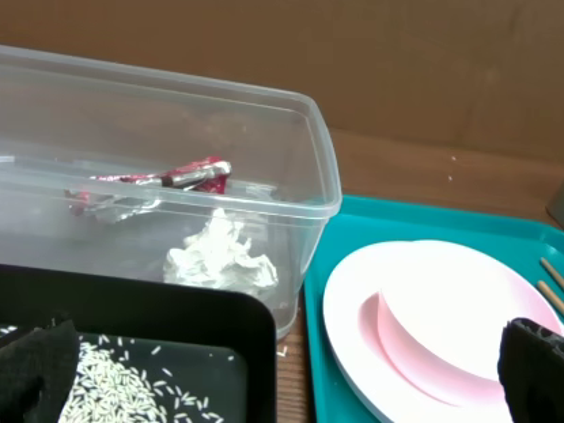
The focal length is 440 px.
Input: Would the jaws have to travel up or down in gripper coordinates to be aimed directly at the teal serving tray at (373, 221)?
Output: down
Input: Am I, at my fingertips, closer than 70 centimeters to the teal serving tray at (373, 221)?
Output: Yes.
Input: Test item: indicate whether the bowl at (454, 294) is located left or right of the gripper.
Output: right
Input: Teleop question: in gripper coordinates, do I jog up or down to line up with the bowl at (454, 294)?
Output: down
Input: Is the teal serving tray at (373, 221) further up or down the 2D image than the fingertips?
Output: Up.
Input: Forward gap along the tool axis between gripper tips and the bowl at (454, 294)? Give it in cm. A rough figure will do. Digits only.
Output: 19
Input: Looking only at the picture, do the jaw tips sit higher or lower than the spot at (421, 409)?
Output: Higher.
